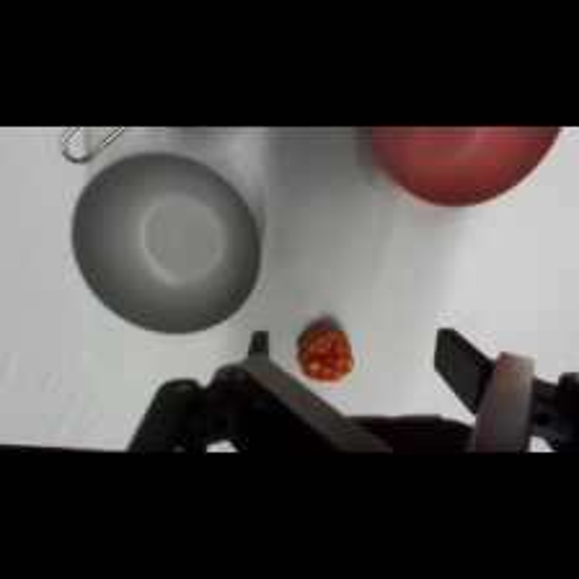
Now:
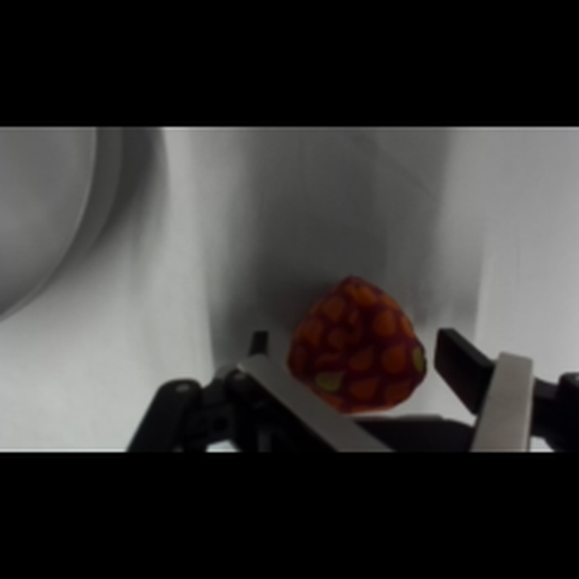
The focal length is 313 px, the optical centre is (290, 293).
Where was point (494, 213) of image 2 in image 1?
[393, 305]
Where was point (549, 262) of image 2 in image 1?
[413, 328]
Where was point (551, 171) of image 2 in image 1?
[418, 292]
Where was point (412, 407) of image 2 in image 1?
[345, 381]
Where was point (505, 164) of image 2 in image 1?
[400, 286]
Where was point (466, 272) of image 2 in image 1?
[378, 327]
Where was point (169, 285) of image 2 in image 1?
[247, 312]
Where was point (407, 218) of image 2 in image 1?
[356, 301]
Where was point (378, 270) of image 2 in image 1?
[340, 320]
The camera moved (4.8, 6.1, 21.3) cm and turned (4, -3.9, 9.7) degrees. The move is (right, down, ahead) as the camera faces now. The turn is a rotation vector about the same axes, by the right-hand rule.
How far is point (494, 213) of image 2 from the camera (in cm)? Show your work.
Match in image 1: (393, 305)
Lens distortion: small
Without the rotation = (393, 305) rotated by (-4, 3.9, -9.7) degrees = (420, 308)
Disparity in y = 308 − 213 = 95 px
Pixels from centre = 308 − 293 = 15 px
Depth = (focal length × move down − pixels from centre × move ahead) / disparity = (313 × 6.1 − 15 × 21.3) / 95 = (1909.3 − 319.5) / 95 = 1589.8 / 95 = 16.7 cm
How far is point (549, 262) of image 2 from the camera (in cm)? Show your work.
Match in image 1: (413, 328)
Lens distortion: small
Without the rotation = (413, 328) rotated by (-4, 3.9, -9.7) degrees = (446, 328)
Disparity in x = 446 − 549 = -103 px
Pixels from centre = 446 − 290 = 156 px
Depth = (focal length × move right − pixels from centre × move ahead) / disparity = (313 × 4.8 − 156 × 21.3) / (-103) = (1502.4 − 3322.8) / (-103) = -1820.4 / (-103) = 17.7 cm
